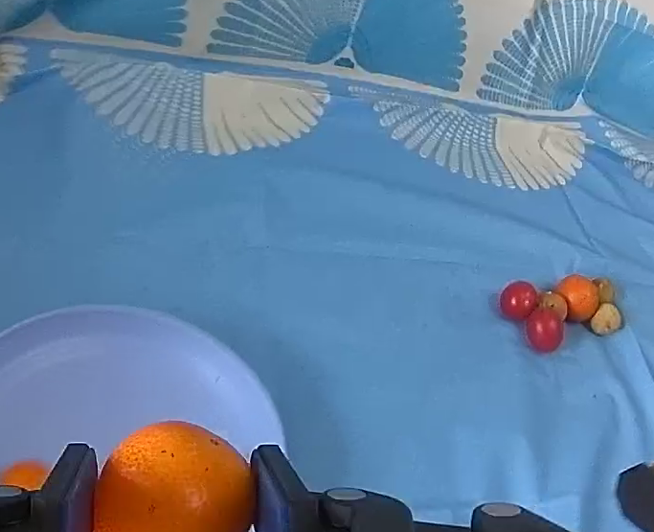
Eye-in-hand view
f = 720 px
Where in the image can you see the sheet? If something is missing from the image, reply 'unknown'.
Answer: (342, 243)
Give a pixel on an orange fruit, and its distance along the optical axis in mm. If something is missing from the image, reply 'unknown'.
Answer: (169, 511), 122 mm
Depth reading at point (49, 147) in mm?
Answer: Estimated at 540 mm.
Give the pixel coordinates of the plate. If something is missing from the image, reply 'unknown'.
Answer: (44, 358)
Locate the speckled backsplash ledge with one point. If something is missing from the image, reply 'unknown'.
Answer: unknown
